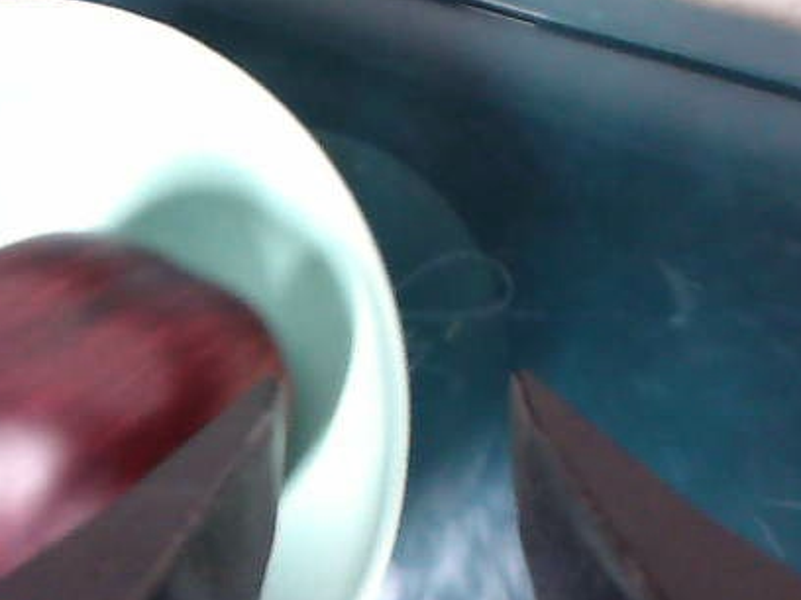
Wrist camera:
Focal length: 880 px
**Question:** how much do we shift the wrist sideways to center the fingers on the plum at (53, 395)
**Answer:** 5 centimetres left, more or less.

